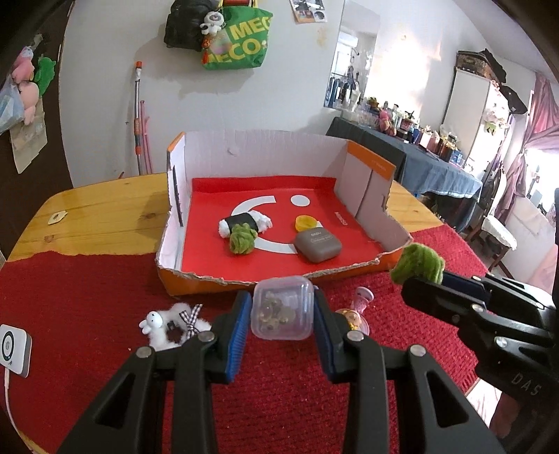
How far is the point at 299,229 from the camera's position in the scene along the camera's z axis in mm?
287

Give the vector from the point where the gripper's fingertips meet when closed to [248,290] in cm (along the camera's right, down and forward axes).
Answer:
(-2.6, 0.6, 4.4)

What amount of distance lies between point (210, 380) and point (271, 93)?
132.2 centimetres

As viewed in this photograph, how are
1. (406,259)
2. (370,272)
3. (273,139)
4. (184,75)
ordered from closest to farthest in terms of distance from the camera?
(406,259) → (370,272) → (273,139) → (184,75)

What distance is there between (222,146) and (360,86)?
1337 millimetres

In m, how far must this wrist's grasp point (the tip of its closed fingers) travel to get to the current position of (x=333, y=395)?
0.102

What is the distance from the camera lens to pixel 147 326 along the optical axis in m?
0.144

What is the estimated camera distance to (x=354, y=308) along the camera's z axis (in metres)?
0.191

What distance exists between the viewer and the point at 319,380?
0.486ft

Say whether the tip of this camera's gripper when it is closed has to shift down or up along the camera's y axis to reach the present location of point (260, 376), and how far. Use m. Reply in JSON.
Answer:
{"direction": "down", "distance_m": 0.073}

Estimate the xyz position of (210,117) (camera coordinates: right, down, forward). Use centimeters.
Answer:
(-39.7, -71.0, 101.9)

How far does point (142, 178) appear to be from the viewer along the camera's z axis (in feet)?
1.213

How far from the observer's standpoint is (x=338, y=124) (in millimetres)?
1166

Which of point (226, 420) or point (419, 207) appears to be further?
point (419, 207)

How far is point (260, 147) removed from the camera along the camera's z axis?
0.312m

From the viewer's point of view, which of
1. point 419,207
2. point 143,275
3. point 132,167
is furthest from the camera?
point 132,167

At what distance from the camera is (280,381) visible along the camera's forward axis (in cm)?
14.5

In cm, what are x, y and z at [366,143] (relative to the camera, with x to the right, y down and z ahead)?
(45.1, -51.7, 97.1)

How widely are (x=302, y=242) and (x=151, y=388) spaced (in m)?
0.217

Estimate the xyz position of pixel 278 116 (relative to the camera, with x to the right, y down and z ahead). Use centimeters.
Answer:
(-1.1, -75.9, 113.7)

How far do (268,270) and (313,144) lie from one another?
0.229 meters

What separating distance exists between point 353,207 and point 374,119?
1.159 m

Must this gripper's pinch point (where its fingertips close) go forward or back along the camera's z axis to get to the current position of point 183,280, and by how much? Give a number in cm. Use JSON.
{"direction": "forward", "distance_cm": 3.2}

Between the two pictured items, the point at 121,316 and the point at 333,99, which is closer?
the point at 121,316

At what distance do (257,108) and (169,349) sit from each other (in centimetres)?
129.4

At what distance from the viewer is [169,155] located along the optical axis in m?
0.182
